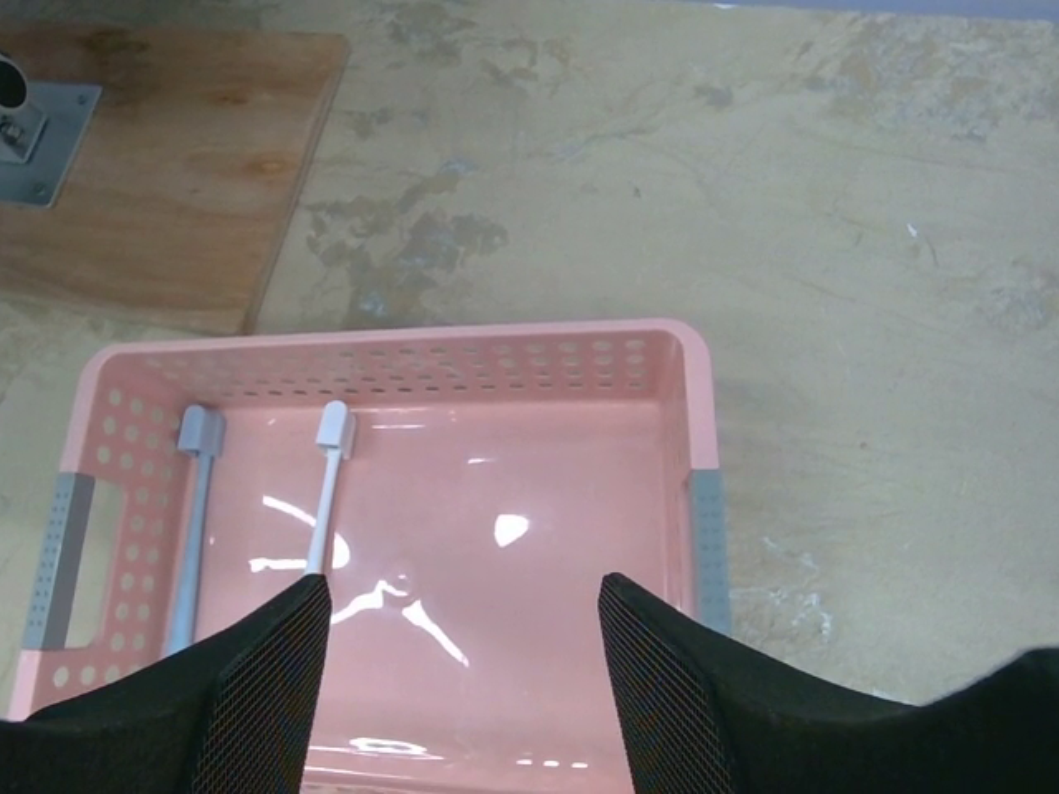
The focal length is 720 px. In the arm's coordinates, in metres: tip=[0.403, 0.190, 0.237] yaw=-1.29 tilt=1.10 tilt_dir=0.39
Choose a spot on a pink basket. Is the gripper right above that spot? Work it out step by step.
Pink basket: at (528, 483)
Going straight down, the gripper lands at: (564, 634)
Error right in the image ≈ -0.015 m
Error up in the image ≈ 0.075 m
Image right, in the arm's axes = (cos(yaw), sin(yaw)) = (cos(-1.29), sin(-1.29)) = (0.277, -0.961)
Image up, in the arm's axes = (-sin(yaw), cos(yaw)) = (0.961, 0.277)
Move = error right * image right + error up * image up = -0.015 * (0.277, -0.961) + 0.075 * (0.961, 0.277) = (0.068, 0.035) m
New position = tip + move = (0.403, 0.190) + (0.068, 0.035) = (0.471, 0.225) m
Length of the move = sqrt(0.068^2 + 0.035^2) = 0.076 m
Lined up (within 0.02 m)? 0.076 >= 0.02, so no
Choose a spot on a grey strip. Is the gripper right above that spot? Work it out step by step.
Grey strip: at (57, 578)
Going straight down, the gripper lands at: (564, 634)
Error right in the image ≈ -0.218 m
Error up in the image ≈ 0.023 m
Image right, in the arm's axes = (cos(yaw), sin(yaw)) = (cos(-1.29), sin(-1.29)) = (0.277, -0.961)
Image up, in the arm's axes = (-sin(yaw), cos(yaw)) = (0.961, 0.277)
Move = error right * image right + error up * image up = -0.218 * (0.277, -0.961) + 0.023 * (0.961, 0.277) = (-0.038, 0.216) m
New position = tip + move = (0.403, 0.190) + (-0.038, 0.216) = (0.365, 0.406) m
Length of the move = sqrt((-0.038)^2 + 0.216^2) = 0.219 m
Lined up (within 0.02 m)? 0.219 >= 0.02, so no
